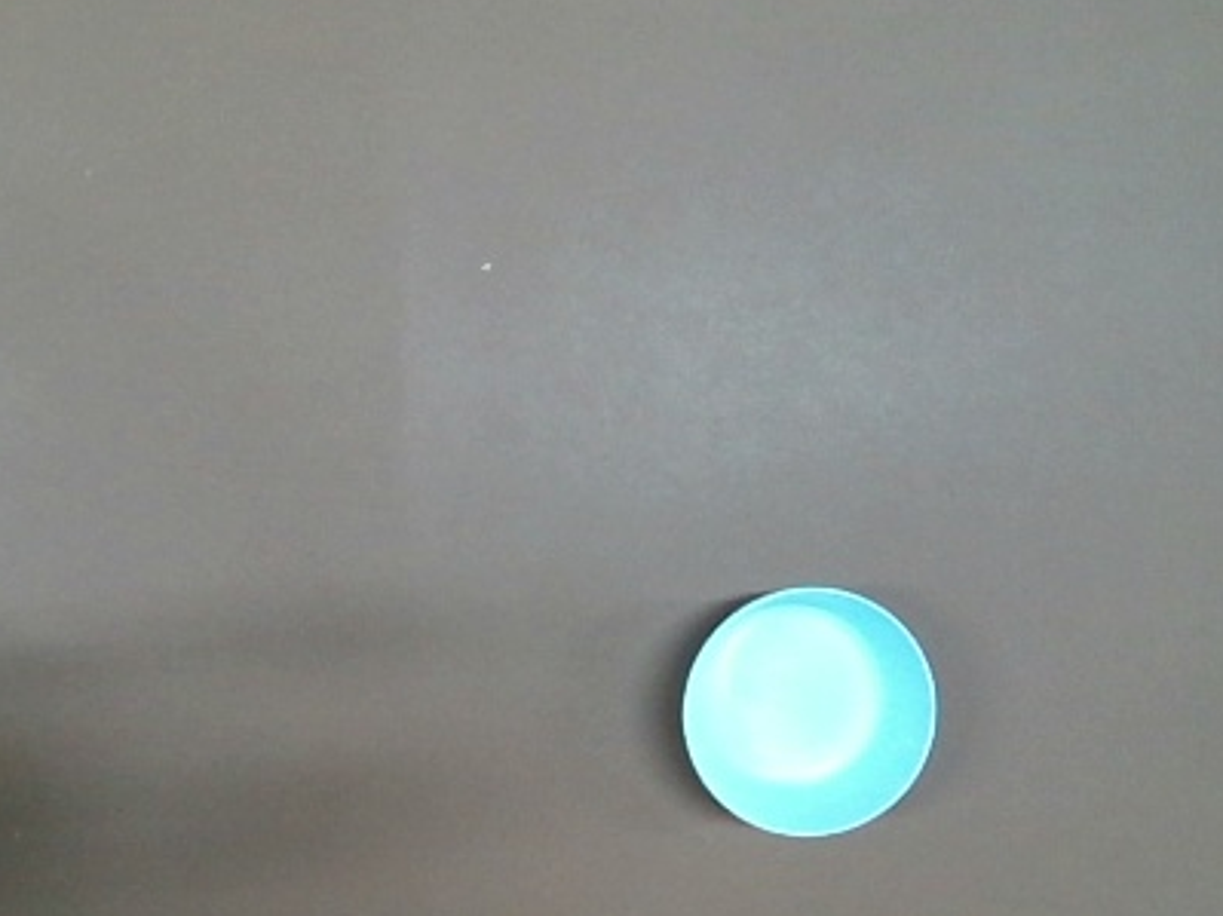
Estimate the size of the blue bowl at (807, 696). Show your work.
Real span: about 11.9 cm
Edge pixels: (685, 712), (936, 712)
Apparent span = 936 - 685 = 251 px
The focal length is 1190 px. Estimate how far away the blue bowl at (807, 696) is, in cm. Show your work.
Distance = focal length * real span / apparent span = 1190 * 11.9 / 251 = 56.4 cm
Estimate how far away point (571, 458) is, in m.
0.589
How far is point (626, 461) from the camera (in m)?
0.589
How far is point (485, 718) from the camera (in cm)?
60.1
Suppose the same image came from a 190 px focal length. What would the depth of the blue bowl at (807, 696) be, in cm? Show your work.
Distance = focal length * real span / apparent span = 190 * 11.9 / 251 = 9.0 cm
